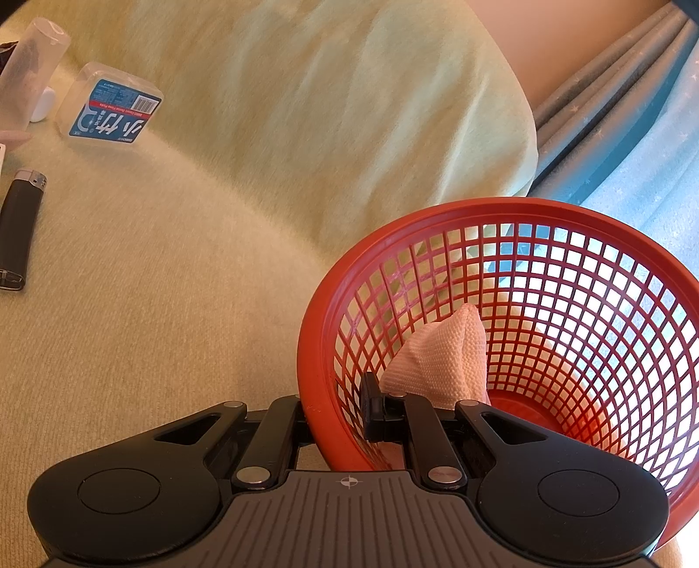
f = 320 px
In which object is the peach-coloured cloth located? The peach-coloured cloth is in the red basket.
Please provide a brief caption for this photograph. A robotic gripper is positioned at a perforated basket on a fabric-covered surface, with several small items nearby.
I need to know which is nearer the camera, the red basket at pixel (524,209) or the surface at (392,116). the red basket at pixel (524,209)
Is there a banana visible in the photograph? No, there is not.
